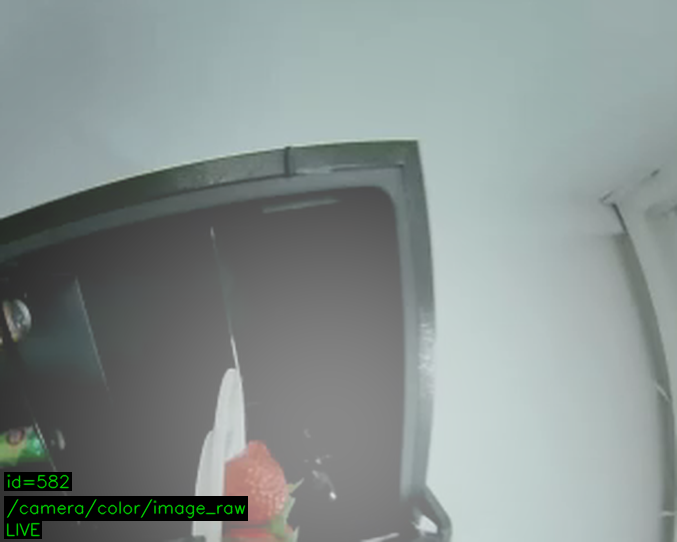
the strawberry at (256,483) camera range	11 cm
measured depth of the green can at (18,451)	28 cm
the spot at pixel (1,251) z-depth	18 cm
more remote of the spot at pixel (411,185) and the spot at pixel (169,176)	The spot at pixel (411,185)
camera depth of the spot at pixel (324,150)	27 cm
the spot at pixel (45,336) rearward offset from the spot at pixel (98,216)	15 cm
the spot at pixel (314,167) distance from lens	26 cm
